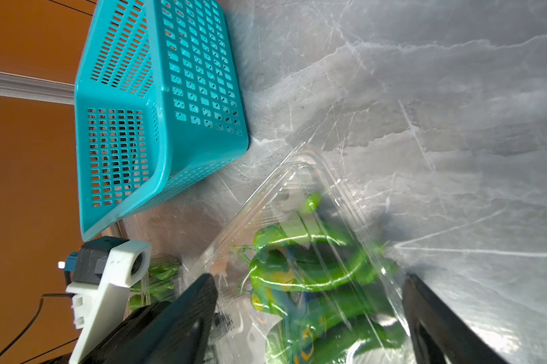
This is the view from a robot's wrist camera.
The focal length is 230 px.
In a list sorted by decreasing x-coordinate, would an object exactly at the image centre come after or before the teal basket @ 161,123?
before
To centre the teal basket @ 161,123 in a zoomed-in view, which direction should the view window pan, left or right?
left
